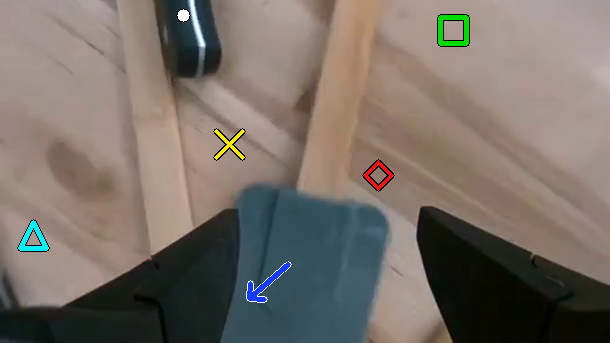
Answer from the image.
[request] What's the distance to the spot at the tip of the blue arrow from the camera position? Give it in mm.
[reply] 163
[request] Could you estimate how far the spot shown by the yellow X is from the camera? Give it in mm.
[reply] 156
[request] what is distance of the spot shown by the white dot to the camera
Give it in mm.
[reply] 132
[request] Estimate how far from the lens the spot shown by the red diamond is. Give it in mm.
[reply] 157
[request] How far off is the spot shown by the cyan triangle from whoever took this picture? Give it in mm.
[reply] 164
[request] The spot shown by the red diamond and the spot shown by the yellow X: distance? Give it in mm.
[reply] 63
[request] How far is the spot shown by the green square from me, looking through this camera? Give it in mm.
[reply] 147
